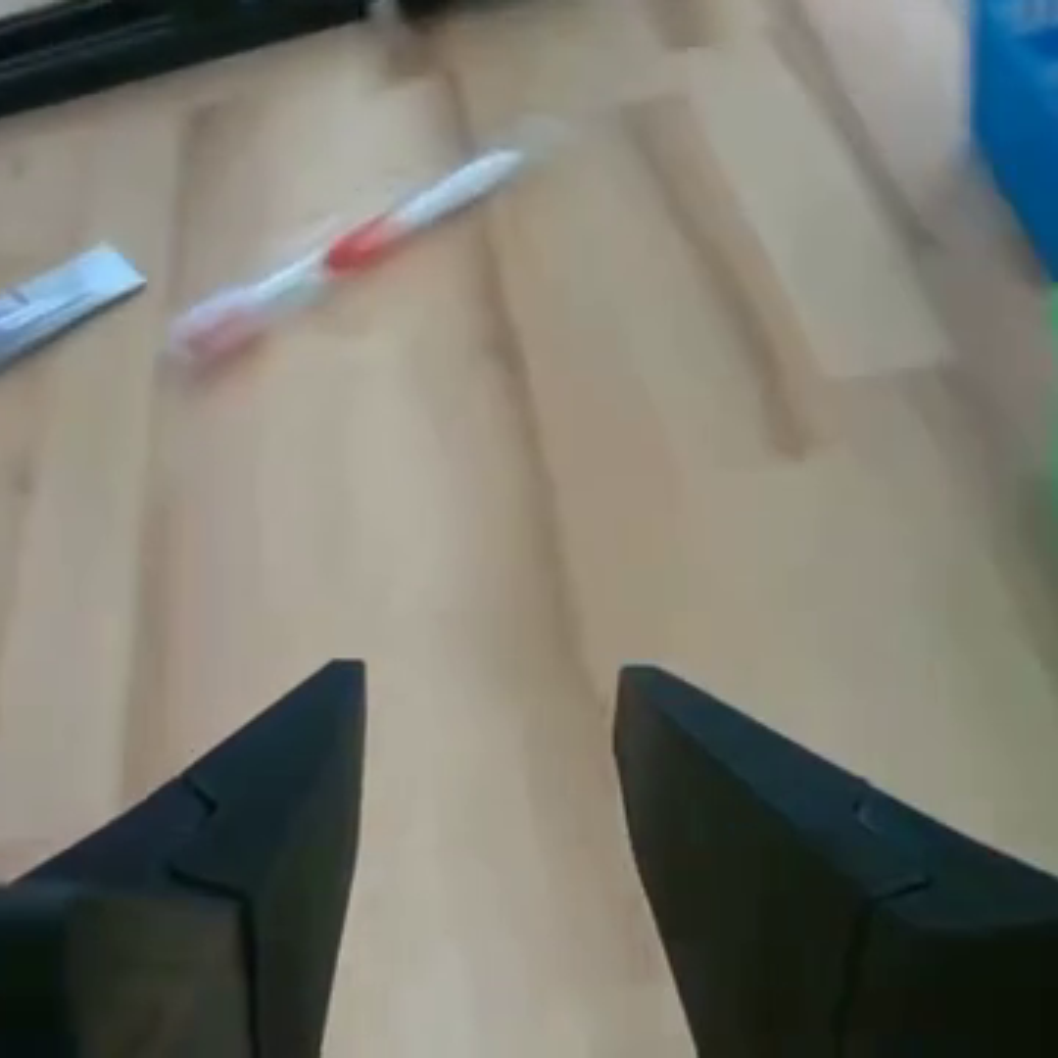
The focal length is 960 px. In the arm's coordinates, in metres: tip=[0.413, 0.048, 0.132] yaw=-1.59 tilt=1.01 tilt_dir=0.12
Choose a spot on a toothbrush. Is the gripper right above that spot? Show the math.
Toothbrush: pixel (342, 251)
Where the gripper would land: (602, 968)
Error right in the picture ~ -0.071 m
Error up in the picture ~ 0.263 m
Picture right, in the arm's axes = (cos(yaw), sin(yaw)) = (cos(-1.59), sin(-1.59)) = (-0.019, -1.000)
Picture up, in the arm's axes = (-sin(yaw), cos(yaw)) = (1.000, -0.019)
Move = error right * picture right + error up * picture up = -0.071 * (-0.019, -1.000) + 0.263 * (1.000, -0.019) = (0.264, 0.066) m
Goal = tip + move = (0.413, 0.048) + (0.264, 0.066) = (0.677, 0.114) m
Length of the move = sqrt(0.264**2 + 0.066**2) = 0.272 m
Lined up (within 0.02 m)? 0.272 >= 0.02, so no
